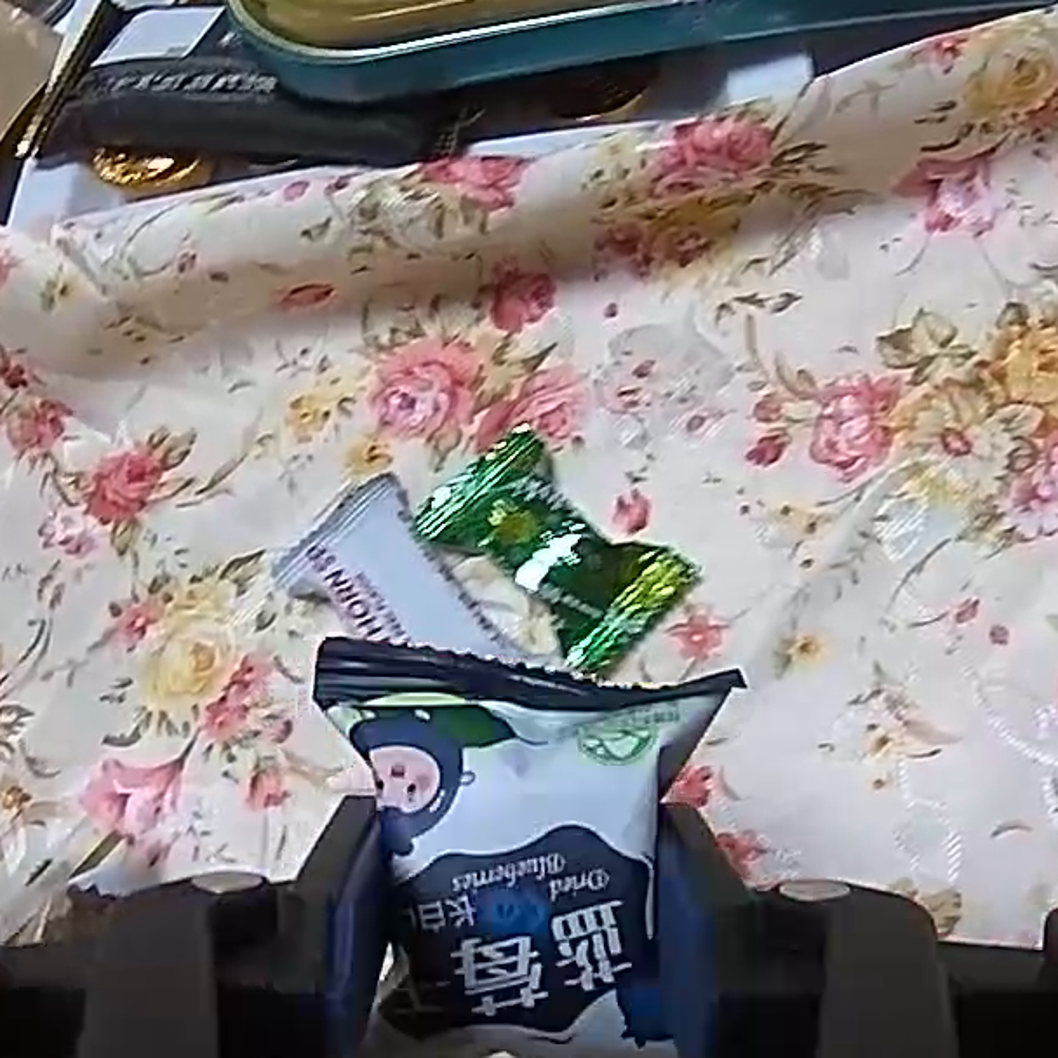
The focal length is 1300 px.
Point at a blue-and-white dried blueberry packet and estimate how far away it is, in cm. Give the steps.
Location: (515, 783)
Endpoints: (497, 1046), (529, 668)
Apparent size = sqrt((529 - 497)**2 + (1046 - 668)**2) = 379 px
Actual size ~ 4.0 cm
Distance from the camera = focal length * actual size / apparent size = 1300 * 4.0 / 379 = 13.7 cm
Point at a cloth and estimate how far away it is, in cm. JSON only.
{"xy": [961, 350], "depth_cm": 27.8}
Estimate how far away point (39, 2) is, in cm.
40.5
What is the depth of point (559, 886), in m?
0.127
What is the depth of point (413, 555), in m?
0.282
